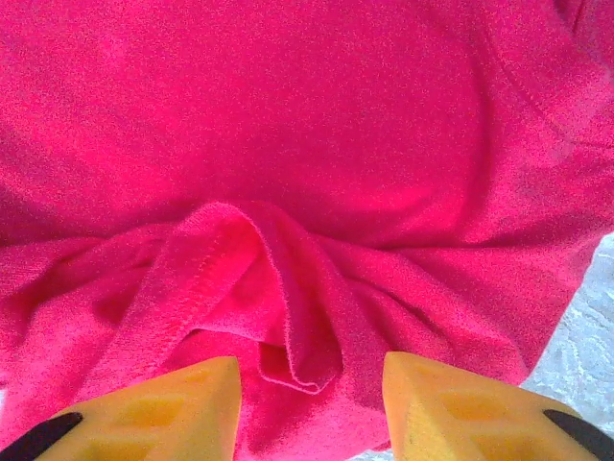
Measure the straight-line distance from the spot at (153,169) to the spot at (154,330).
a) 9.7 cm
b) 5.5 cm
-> b)
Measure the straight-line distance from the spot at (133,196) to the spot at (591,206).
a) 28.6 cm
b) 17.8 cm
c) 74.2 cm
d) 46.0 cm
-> b)
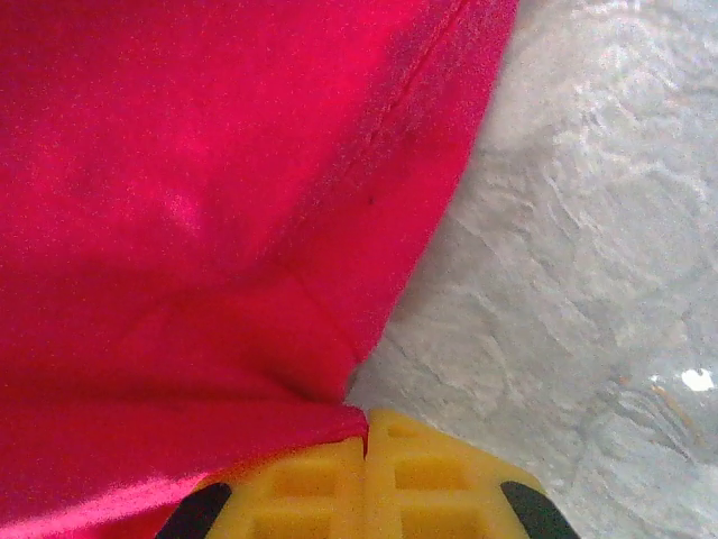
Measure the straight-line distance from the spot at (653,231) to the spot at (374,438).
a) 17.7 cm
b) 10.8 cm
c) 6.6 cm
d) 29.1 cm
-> c)
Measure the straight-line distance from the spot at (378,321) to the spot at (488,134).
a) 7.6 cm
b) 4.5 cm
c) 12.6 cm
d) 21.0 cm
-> b)
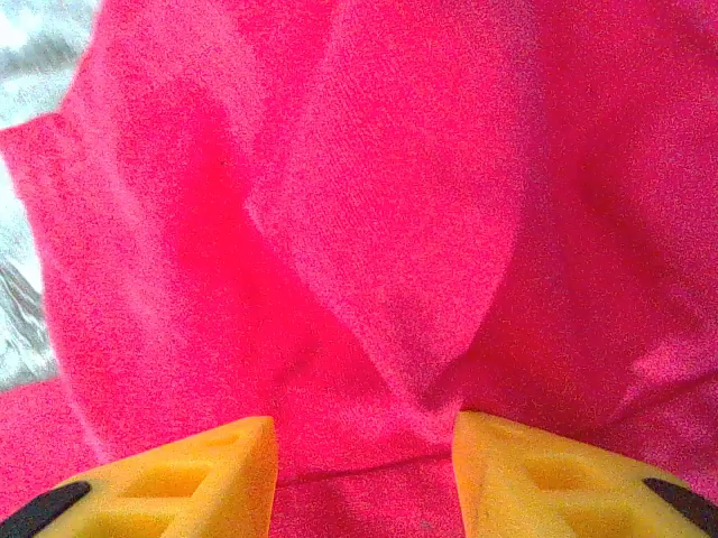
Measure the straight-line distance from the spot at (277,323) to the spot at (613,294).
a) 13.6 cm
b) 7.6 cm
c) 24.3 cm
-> b)
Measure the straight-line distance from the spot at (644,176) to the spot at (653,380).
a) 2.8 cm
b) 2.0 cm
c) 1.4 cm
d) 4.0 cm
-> d)
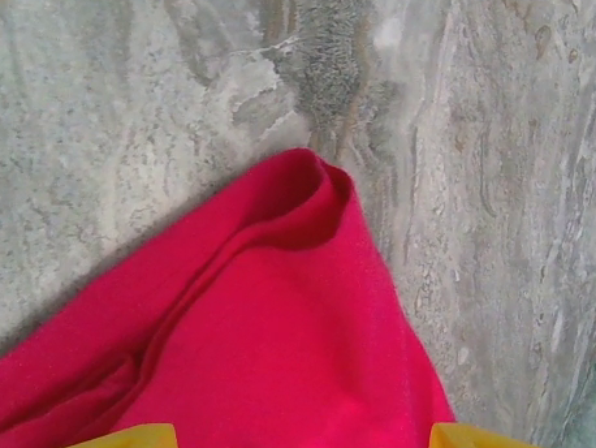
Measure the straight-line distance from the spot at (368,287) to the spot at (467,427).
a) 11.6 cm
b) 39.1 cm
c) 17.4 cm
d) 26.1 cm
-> a)
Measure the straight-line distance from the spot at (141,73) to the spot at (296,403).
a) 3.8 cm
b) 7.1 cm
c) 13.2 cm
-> c)
